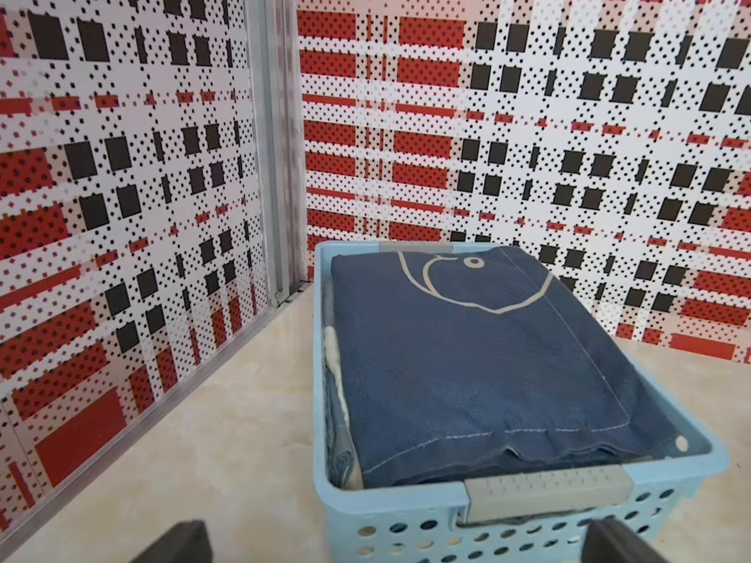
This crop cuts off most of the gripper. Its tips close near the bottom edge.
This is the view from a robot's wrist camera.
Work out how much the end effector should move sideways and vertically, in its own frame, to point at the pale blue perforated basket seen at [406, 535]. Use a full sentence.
The alignment correction needed for the pale blue perforated basket seen at [406, 535] in gripper coordinates is 0.006 m to the right and 0.086 m down.
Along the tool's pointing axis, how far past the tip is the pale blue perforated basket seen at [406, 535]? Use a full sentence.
The remaining forward travel before the fingers are even with the pale blue perforated basket seen at [406, 535] is 0.063 m.
